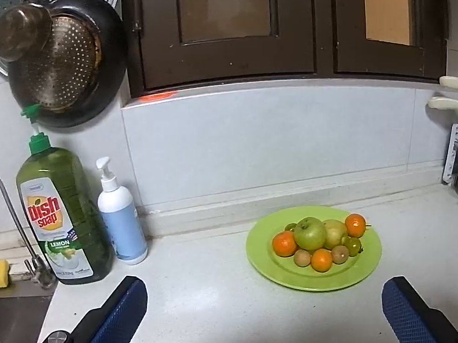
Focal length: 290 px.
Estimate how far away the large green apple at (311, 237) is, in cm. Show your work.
True size: about 5.0 cm
Endpoints: (302, 219), (317, 249)
Size in the image = sqrt((317 - 302)^2 + (249 - 219)^2) = 34 px
Distance = focal length * true size / size in the image = 290 * 5.0 / 34 = 42.6 cm
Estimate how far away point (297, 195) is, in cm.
56.6
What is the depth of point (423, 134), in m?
0.600
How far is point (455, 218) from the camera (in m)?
0.523
